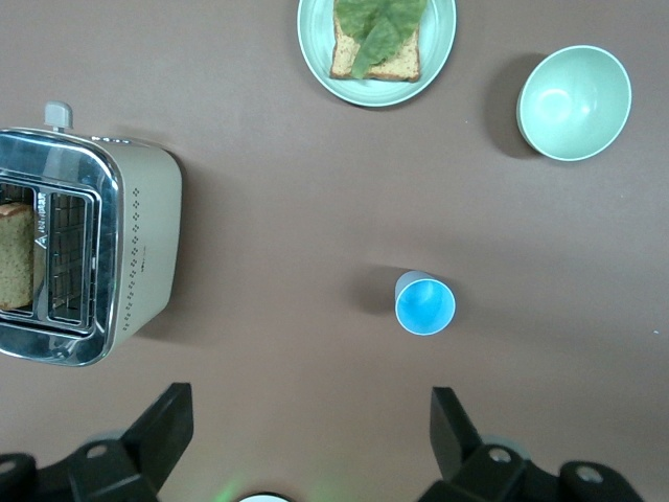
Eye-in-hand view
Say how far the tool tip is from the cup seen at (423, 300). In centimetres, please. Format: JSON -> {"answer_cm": 44.7}
